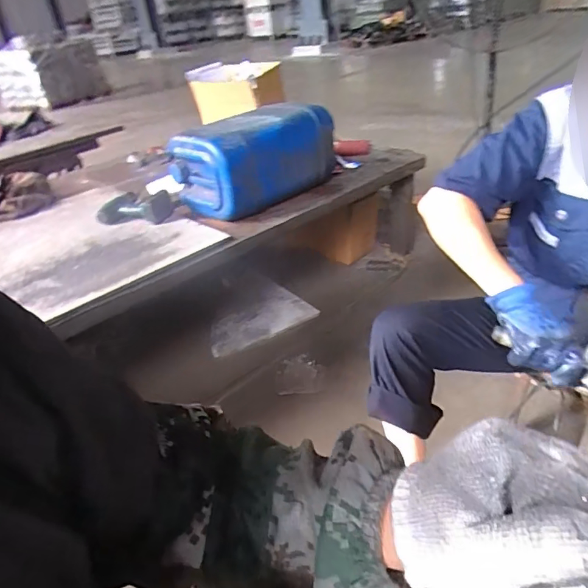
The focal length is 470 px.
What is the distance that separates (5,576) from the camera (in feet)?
0.55

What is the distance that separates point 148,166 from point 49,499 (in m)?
1.75

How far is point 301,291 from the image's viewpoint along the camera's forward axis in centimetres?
182.8

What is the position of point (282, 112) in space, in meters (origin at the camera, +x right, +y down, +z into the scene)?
(-0.035, -0.532, 1.371)

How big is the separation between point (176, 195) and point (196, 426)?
1221 mm

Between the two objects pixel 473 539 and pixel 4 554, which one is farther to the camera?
pixel 473 539

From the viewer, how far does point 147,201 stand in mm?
1388

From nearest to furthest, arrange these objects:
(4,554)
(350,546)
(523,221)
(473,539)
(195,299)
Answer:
(4,554), (473,539), (350,546), (523,221), (195,299)

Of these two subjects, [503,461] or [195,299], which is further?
[195,299]

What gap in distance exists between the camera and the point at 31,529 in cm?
18.1

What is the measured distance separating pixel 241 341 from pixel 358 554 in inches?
52.30

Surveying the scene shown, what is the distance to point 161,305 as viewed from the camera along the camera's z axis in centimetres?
172.5

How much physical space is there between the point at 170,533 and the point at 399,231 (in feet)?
5.70

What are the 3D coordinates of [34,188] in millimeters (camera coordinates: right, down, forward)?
(-871, -354, 1566)

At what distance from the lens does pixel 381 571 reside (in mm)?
248

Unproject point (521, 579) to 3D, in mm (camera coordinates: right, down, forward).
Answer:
(89, 112, 182)

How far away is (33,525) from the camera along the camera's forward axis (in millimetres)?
182

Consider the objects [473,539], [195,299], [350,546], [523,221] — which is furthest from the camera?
[195,299]

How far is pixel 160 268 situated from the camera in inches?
43.49

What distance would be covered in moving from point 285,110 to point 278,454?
1.25 m

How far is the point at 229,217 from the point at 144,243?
240 mm

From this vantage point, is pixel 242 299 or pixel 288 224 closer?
pixel 288 224

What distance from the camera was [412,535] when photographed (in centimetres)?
22.5
